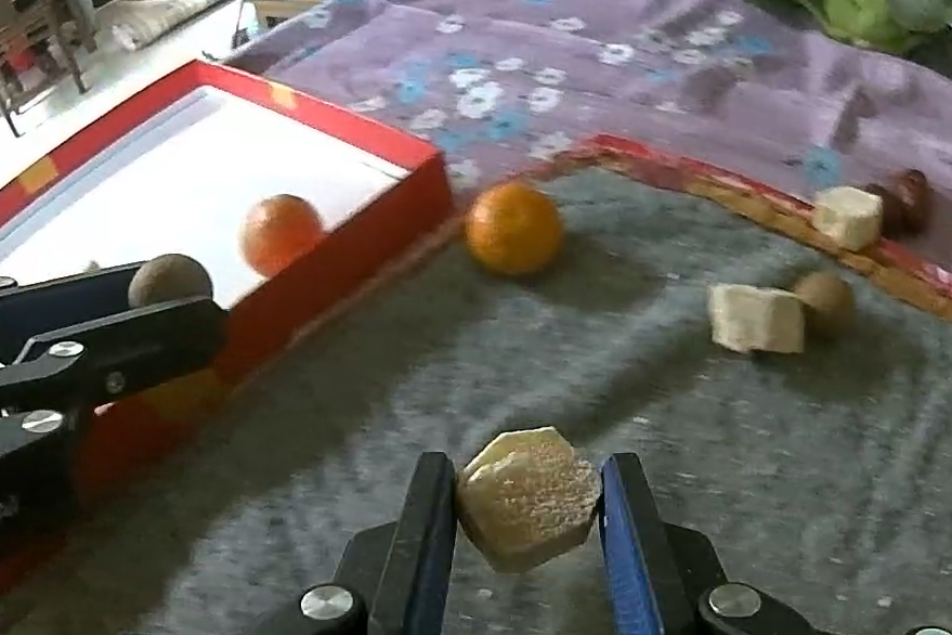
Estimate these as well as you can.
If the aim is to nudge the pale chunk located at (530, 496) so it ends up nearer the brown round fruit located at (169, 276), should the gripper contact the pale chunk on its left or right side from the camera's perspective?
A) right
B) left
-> A) right
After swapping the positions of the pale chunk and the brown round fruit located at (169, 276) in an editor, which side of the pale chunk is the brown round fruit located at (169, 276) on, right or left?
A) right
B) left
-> A) right
